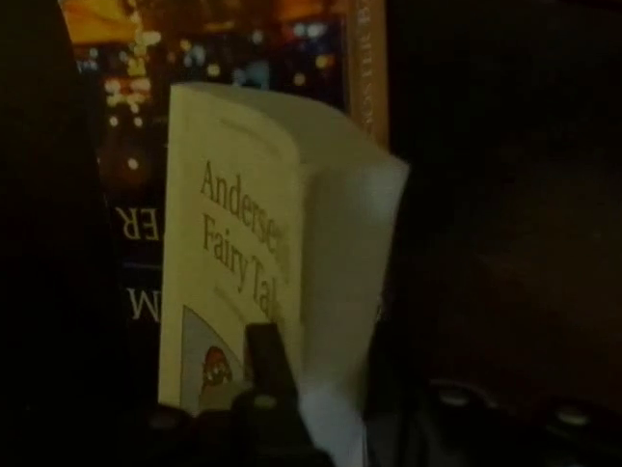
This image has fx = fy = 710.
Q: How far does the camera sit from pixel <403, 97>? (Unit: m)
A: 0.250 m
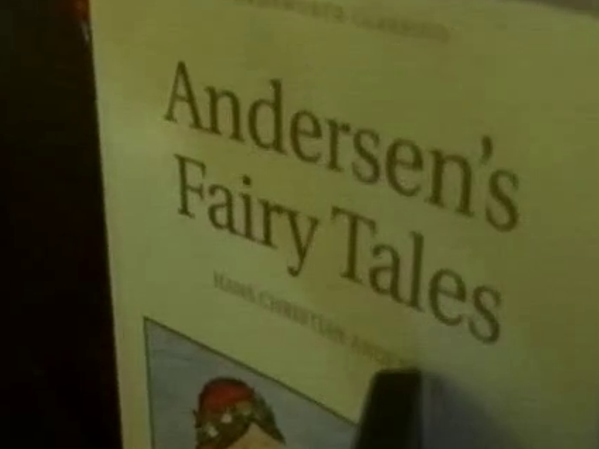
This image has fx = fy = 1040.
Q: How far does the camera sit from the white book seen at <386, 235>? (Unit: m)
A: 0.171 m
